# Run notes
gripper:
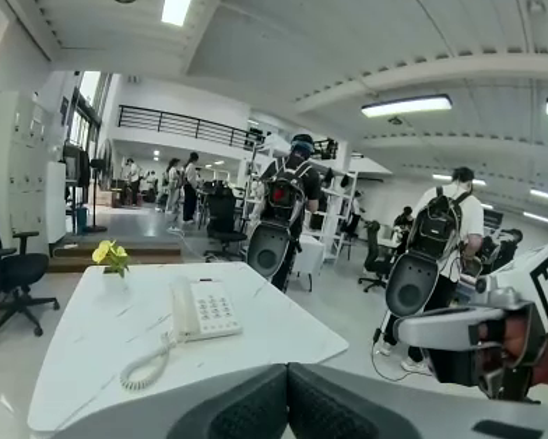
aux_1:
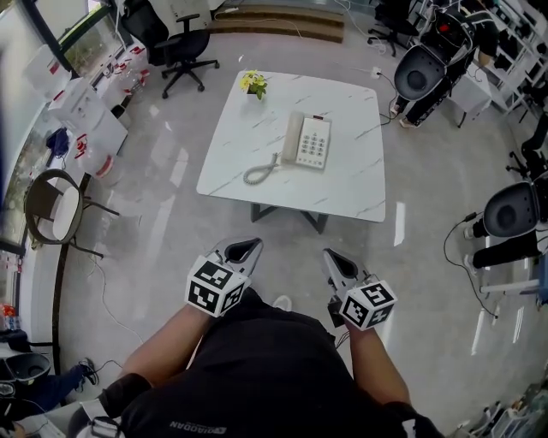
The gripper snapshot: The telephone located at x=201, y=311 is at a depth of 0.49 m.
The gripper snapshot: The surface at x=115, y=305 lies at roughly 0.49 m from the camera.
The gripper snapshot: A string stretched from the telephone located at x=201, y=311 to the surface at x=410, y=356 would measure 1.77 m.
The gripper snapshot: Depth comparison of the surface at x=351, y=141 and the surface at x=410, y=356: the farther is the surface at x=351, y=141.
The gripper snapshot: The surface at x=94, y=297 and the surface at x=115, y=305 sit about 0.09 m from each other.
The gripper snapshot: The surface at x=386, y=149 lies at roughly 4.59 m from the camera.
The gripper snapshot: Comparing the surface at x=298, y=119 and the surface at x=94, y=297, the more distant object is the surface at x=298, y=119.
